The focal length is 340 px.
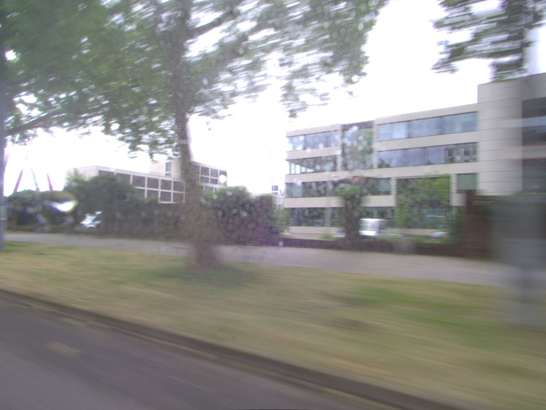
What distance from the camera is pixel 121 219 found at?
23.9 meters

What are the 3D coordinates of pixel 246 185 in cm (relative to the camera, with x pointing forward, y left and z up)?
(1872, 151, 107)

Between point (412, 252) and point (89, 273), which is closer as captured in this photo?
point (89, 273)

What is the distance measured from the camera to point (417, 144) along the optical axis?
151ft

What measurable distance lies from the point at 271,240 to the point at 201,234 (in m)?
9.66

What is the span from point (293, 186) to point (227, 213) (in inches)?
1472

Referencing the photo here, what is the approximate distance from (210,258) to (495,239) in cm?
1072

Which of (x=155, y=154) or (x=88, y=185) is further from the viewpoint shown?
(x=88, y=185)

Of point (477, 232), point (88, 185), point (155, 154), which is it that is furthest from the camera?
point (88, 185)

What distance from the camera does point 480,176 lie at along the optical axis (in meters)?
42.0

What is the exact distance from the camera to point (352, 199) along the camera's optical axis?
15172mm

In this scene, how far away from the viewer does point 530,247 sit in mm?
4683

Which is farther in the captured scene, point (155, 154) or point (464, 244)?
point (155, 154)

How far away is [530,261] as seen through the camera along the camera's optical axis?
4666mm

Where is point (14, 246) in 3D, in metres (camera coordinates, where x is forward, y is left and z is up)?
(15.76, 12.29, -1.88)

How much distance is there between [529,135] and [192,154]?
640cm

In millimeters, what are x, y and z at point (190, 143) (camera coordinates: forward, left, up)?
(8031, 1974, 1418)

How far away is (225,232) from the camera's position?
18.9 meters

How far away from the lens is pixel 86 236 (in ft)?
75.2

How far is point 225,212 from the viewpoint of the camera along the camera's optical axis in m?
19.0

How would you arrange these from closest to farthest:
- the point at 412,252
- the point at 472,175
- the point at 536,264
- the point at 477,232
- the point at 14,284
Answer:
the point at 536,264 < the point at 14,284 < the point at 477,232 < the point at 412,252 < the point at 472,175

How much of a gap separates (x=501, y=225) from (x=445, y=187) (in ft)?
114

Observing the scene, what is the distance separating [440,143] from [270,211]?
35.8 m
